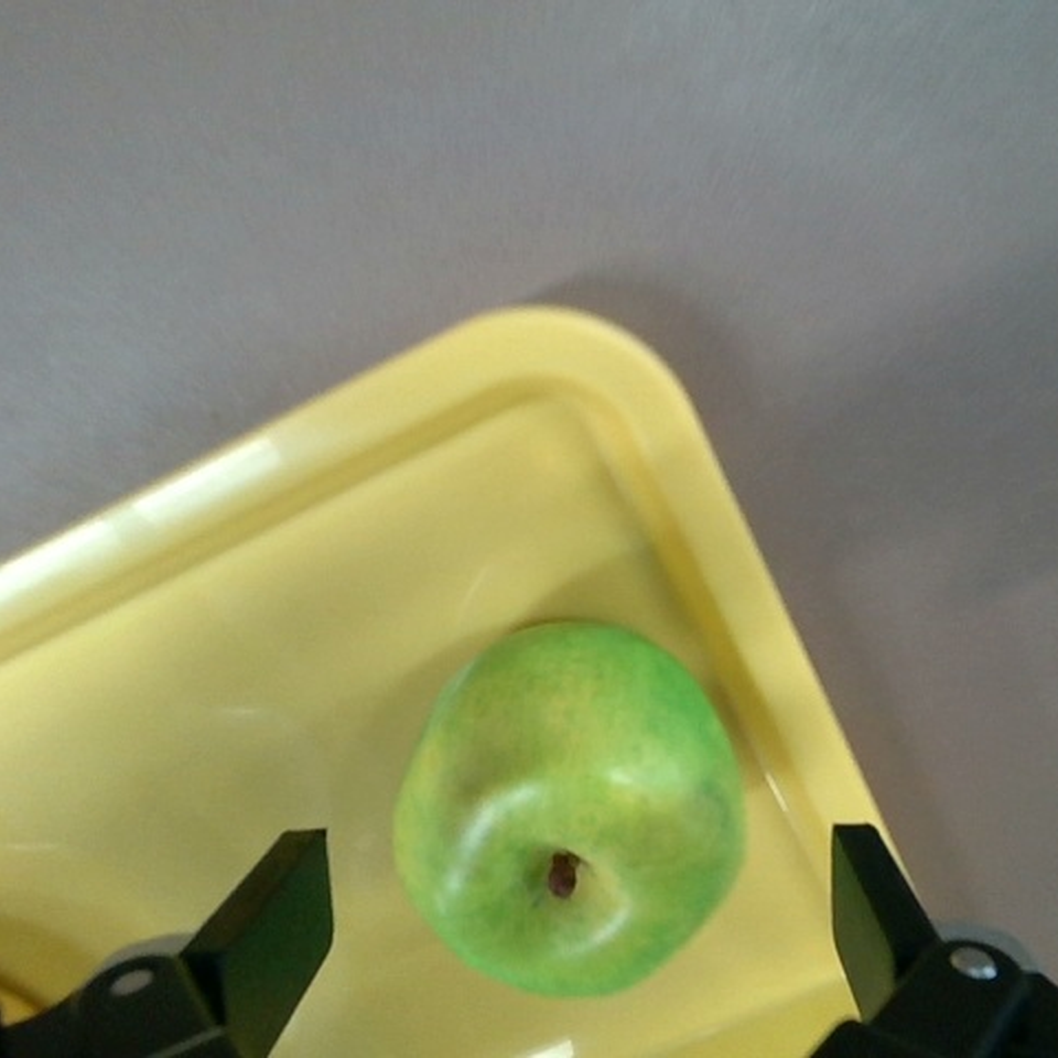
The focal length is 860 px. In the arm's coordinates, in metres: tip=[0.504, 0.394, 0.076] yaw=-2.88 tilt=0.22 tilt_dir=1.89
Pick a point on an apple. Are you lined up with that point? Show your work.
Apple: at (571, 805)
Spot straight below the gripper: (583, 807)
Error right in the image ≈ -0.002 m
Error up in the image ≈ 0.001 m
Image right, in the arm's axes = (cos(yaw), sin(yaw)) = (cos(-2.88), sin(-2.88)) = (-0.966, -0.259)
Image up, in the arm's axes = (-sin(yaw), cos(yaw)) = (0.259, -0.966)
Move = error right * image right + error up * image up = -0.002 * (-0.966, -0.259) + 0.001 * (0.259, -0.966) = (0.002, 0.000) m
Goal = tip + move = (0.504, 0.394) + (0.002, 0.000) = (0.506, 0.394) m
Length of the move = sqrt(0.002^2 + 0.000^2) = 0.002 m
Lined up (within 0.02 m)? 0.002 < 0.02, so yes
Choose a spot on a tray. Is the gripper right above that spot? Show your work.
Tray: at (192, 706)
Spot straight below the gripper: (583, 807)
Error right in the image ≈ -0.109 m
Error up in the image ≈ -0.010 m, ignoring height (the point only appears above the landing spot because of the viewpoint)
Image right, in the arm's axes = (cos(yaw), sin(yaw)) = (cos(-2.88), sin(-2.88)) = (-0.966, -0.259)
Image up, in the arm's axes = (-sin(yaw), cos(yaw)) = (0.259, -0.966)
Move = error right * image right + error up * image up = -0.109 * (-0.966, -0.259) + (-0.010) * (0.259, -0.966) = (0.103, 0.038) m
Goal = tip + move = (0.504, 0.394) + (0.103, 0.038) = (0.607, 0.432) m
Length of the move = sqrt(0.103^2 + 0.038^2) = 0.110 m
Lined up (within 0.02 m)? 0.110 >= 0.02, so no
